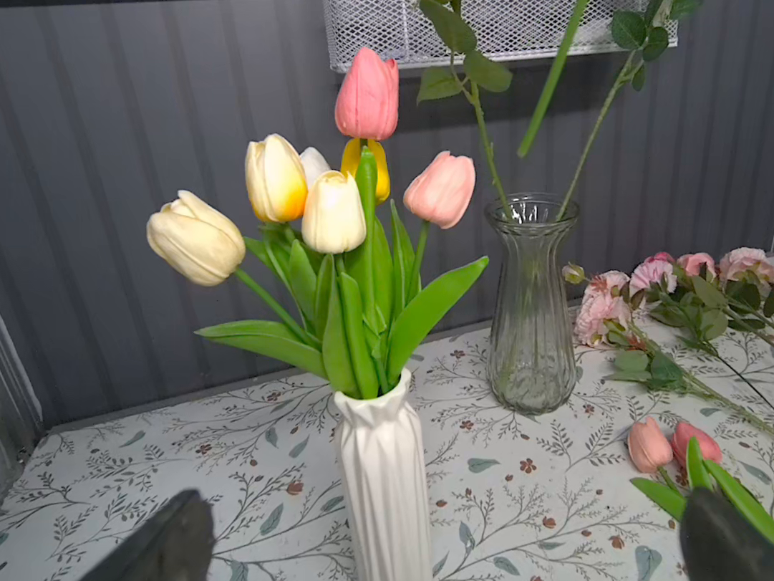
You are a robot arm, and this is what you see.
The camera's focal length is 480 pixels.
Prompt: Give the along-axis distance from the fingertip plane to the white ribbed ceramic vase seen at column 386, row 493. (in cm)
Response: The white ribbed ceramic vase seen at column 386, row 493: 14.8 cm.

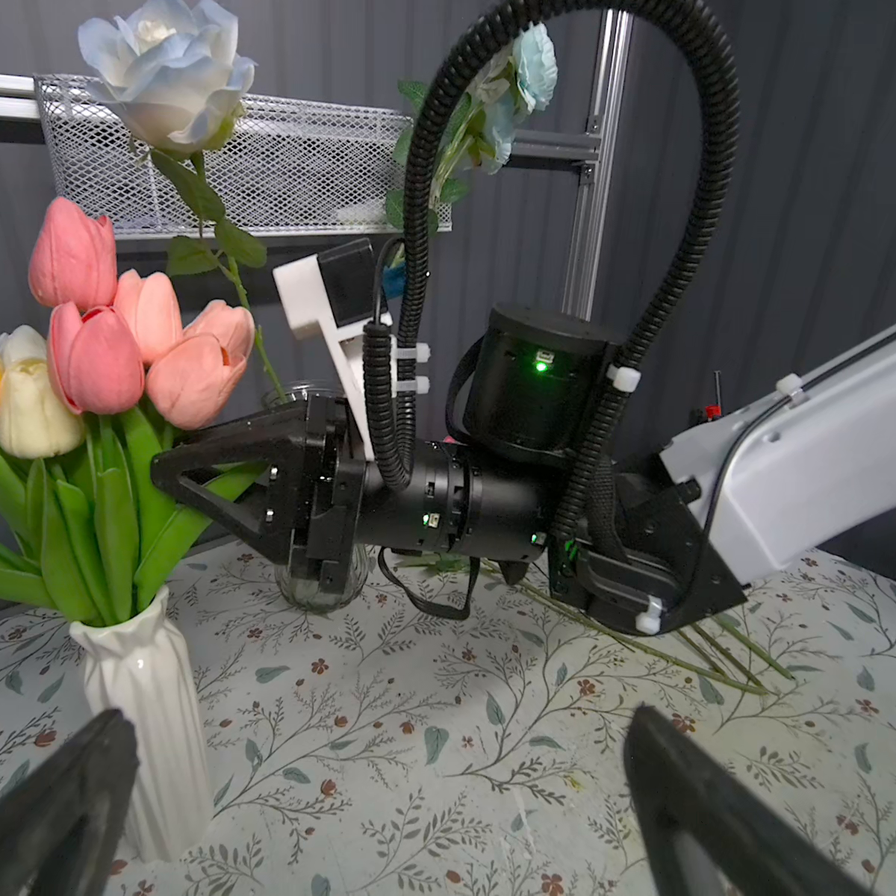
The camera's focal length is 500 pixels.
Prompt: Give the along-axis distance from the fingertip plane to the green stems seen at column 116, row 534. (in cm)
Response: The green stems seen at column 116, row 534: 13.6 cm.

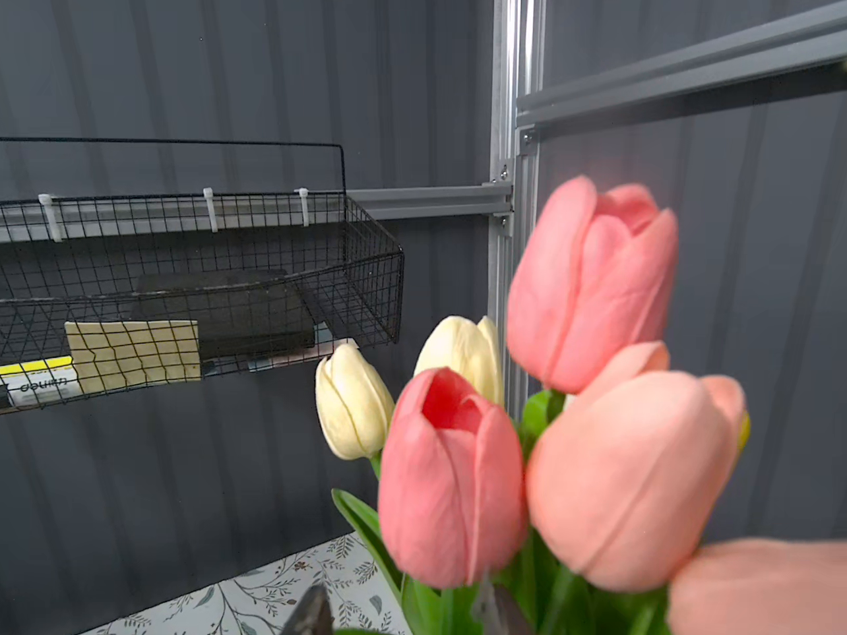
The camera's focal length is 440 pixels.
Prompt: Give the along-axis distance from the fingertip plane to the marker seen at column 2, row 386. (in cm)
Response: The marker seen at column 2, row 386: 18.8 cm.

